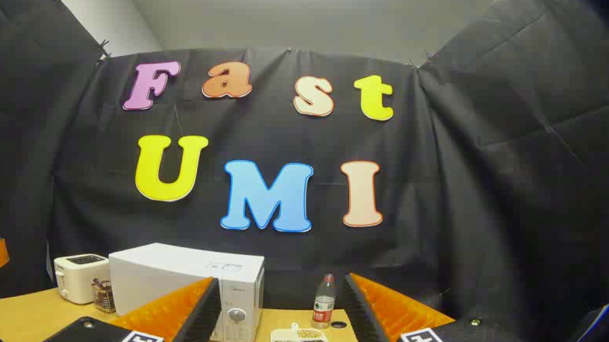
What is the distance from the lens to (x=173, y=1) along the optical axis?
1701 millimetres

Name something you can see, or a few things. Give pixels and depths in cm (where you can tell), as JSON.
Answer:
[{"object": "water bottle", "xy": [325, 301]}, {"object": "microwave", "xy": [152, 274], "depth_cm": 46.8}]

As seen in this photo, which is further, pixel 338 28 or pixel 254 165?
pixel 338 28

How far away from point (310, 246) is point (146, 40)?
9.113 ft

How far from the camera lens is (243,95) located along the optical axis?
1.011 metres

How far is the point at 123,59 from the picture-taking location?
0.970 m

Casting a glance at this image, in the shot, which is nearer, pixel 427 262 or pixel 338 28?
pixel 427 262

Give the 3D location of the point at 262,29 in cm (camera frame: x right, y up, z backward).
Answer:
(-39.7, 168.6, -220.6)

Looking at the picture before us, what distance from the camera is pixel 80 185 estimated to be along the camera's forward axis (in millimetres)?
769

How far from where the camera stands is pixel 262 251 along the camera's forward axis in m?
0.856

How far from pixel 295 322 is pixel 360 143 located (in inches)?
31.30

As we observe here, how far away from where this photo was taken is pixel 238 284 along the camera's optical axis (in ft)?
1.568

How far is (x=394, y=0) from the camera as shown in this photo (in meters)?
1.680

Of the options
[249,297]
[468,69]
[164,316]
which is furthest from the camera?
[468,69]

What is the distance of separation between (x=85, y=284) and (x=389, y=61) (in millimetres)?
1649

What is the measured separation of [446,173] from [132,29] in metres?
2.902

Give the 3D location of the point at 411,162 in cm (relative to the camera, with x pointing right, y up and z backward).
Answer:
(45.9, 4.4, -99.5)

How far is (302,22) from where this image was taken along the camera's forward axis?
6.883 ft
